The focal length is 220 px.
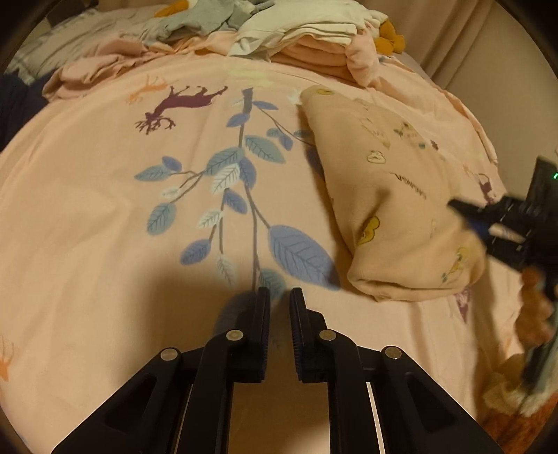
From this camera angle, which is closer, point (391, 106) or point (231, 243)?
point (231, 243)

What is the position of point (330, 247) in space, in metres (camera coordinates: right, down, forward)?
(0.036, 0.005, 0.146)

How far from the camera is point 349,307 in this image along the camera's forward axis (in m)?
0.128

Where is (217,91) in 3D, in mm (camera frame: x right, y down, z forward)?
(-79, -189, 218)

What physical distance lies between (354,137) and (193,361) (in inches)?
6.96

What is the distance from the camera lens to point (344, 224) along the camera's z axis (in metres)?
0.144

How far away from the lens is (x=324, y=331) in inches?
3.13

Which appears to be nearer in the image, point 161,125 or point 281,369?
point 281,369

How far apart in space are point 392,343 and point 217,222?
0.481 ft

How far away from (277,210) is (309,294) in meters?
0.063

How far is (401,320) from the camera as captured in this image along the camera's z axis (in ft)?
0.432

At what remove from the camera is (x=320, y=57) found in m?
0.292

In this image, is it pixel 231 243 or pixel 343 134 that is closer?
pixel 231 243

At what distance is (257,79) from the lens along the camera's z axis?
25.4cm

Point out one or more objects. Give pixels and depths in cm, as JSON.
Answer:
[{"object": "peach printed garment", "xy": [393, 195], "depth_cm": 12.2}, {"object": "pink leaf-patterned bedsheet", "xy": [105, 227], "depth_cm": 11.5}]

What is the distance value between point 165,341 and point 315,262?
0.103 meters

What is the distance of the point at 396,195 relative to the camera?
0.123 metres

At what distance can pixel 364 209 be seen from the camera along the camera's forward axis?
13.2 cm
